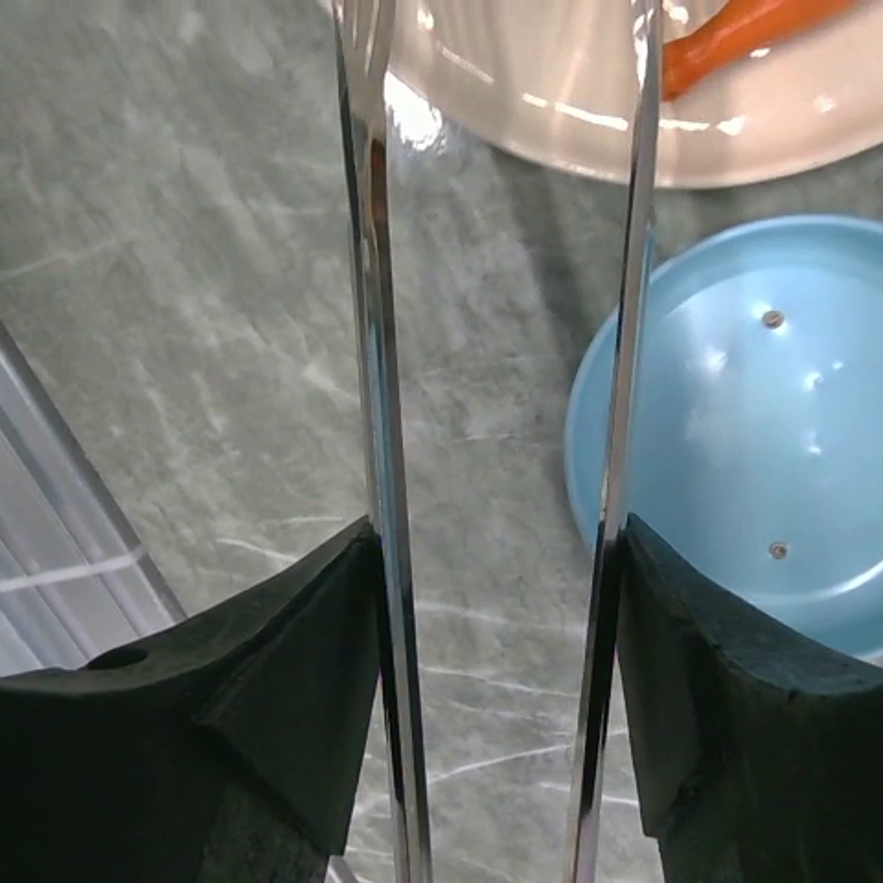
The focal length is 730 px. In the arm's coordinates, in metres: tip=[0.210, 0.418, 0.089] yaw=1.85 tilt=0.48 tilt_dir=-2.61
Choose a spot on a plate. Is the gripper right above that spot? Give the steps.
Plate: pixel (534, 74)
Spot straight below the gripper: (541, 402)
Offset right in the picture: about -0.001 m
Offset up in the picture: about 0.088 m
Picture right, in the arm's axes = (cos(yaw), sin(yaw)) = (cos(1.85), sin(1.85)) = (-0.276, 0.961)
Picture up, in the arm's axes = (-sin(yaw), cos(yaw)) = (-0.961, -0.276)
Move = offset right * picture right + offset up * picture up = -0.001 * (-0.276, 0.961) + 0.088 * (-0.961, -0.276) = (-0.084, -0.025) m
New position = tip + move = (0.210, 0.418) + (-0.084, -0.025) = (0.126, 0.393) m
Distance to move = sqrt((-0.084)^2 + (-0.025)^2) = 0.088 m
Lined up (within 0.02 m)? 0.088 >= 0.02, so no
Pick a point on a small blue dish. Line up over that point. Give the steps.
Small blue dish: pixel (839, 431)
Spot straight below the gripper: (541, 402)
Offset right in the picture: about 0.082 m
Offset up in the picture: about 0.000 m
Picture right, in the arm's axes = (cos(yaw), sin(yaw)) = (cos(1.85), sin(1.85)) = (-0.276, 0.961)
Picture up, in the arm's axes = (-sin(yaw), cos(yaw)) = (-0.961, -0.276)
Move = offset right * picture right + offset up * picture up = 0.082 * (-0.276, 0.961) + 0.000 * (-0.961, -0.276) = (-0.023, 0.079) m
New position = tip + move = (0.210, 0.418) + (-0.023, 0.079) = (0.187, 0.497) m
Distance to move = sqrt((-0.023)^2 + 0.079^2) = 0.082 m
Already lined up (within 0.02 m)? 0.082 >= 0.02, so no
